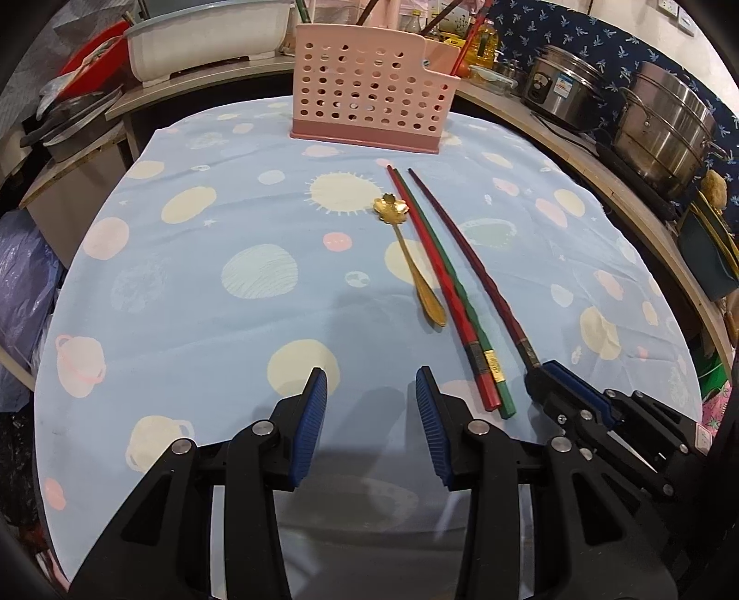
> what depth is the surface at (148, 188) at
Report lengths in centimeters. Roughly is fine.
20 cm, roughly.
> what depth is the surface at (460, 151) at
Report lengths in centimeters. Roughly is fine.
33 cm, roughly.
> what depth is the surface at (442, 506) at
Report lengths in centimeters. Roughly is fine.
10 cm, roughly.
